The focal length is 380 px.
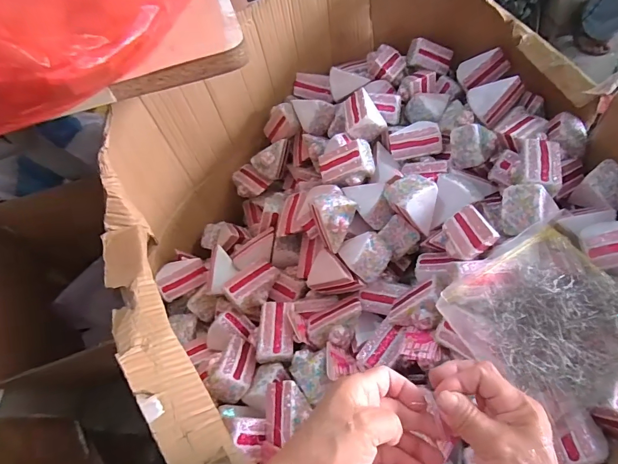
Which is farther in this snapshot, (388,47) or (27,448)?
(388,47)

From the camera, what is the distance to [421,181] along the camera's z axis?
0.551 metres

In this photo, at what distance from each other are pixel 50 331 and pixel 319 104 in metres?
0.713

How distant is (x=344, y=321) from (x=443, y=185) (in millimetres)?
249

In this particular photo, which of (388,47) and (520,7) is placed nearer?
(388,47)

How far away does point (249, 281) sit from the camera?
64.0 centimetres

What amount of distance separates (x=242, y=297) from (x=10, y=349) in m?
0.482

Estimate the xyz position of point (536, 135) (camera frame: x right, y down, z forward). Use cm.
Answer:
(35.1, -14.8, 55.9)

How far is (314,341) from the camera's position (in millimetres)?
563

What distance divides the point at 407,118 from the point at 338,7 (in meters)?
0.294

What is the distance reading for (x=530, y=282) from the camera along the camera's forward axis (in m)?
0.429

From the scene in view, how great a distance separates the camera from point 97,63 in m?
0.429

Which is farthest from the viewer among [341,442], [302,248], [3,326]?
[3,326]

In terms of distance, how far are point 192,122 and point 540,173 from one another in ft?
2.007

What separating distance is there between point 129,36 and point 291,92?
0.463m

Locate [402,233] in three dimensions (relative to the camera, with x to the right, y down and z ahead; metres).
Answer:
(0.144, 0.003, 0.576)

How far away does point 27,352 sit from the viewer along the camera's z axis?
0.798 meters

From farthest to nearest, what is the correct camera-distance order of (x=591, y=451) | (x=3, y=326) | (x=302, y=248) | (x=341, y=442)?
(x=3, y=326)
(x=302, y=248)
(x=591, y=451)
(x=341, y=442)

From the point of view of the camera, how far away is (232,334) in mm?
608

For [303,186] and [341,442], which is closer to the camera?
[341,442]

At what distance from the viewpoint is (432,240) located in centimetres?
54.5

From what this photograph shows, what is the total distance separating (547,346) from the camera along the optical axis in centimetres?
39.0

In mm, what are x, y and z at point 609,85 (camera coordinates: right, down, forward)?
(437, -213, 515)
